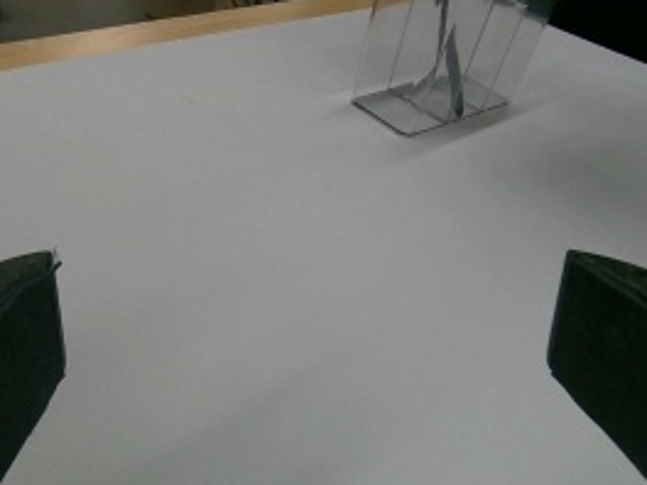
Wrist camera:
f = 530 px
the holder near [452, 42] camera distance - 33.8 centimeters
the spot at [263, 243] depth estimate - 26.6 centimeters
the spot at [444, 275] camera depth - 27.4 centimeters
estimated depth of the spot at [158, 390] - 19.4 centimeters
